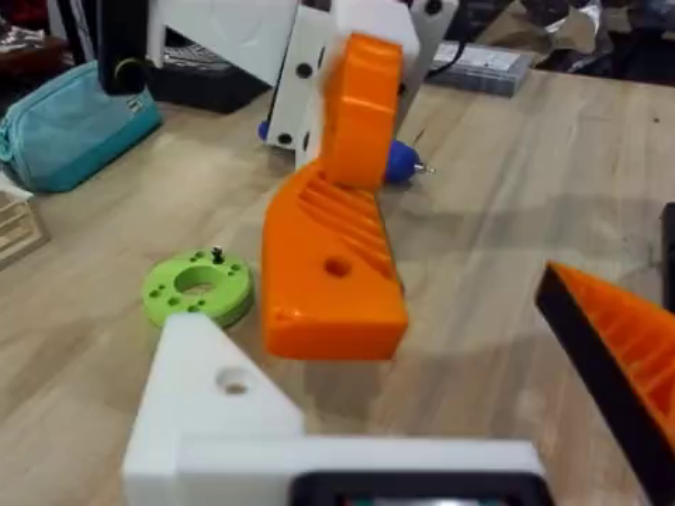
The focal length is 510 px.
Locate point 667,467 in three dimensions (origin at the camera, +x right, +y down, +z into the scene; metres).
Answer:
(0.072, 0.047, 0.116)

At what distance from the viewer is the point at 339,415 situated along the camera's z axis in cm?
33.8

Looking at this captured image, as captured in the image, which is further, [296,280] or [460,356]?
[460,356]

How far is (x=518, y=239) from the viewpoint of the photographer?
50.2 centimetres

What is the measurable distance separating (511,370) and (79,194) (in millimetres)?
475

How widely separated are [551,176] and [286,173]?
0.304 metres

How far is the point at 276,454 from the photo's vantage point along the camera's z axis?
0.120m

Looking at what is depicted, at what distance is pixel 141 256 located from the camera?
0.467 meters

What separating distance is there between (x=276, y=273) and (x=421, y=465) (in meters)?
0.064

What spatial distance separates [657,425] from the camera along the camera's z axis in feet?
0.392

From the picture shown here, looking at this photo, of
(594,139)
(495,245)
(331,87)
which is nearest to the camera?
(331,87)

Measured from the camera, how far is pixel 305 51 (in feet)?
0.815

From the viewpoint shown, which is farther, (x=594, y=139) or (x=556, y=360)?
(x=594, y=139)

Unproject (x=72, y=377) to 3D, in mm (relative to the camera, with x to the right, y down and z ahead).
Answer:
(-190, 89, 355)

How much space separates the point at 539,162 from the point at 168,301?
0.465 metres

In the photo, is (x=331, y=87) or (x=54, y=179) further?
(x=54, y=179)

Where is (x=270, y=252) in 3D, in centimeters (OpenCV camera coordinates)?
(-2.0, 0.0, 15.4)

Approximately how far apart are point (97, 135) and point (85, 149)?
0.093 feet

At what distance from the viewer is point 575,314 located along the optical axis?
6.09 inches

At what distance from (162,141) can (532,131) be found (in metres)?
0.490

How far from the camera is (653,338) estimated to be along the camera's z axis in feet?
0.440

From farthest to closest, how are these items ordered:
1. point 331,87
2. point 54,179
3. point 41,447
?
1. point 54,179
2. point 41,447
3. point 331,87

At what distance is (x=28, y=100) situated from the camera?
53.6 cm
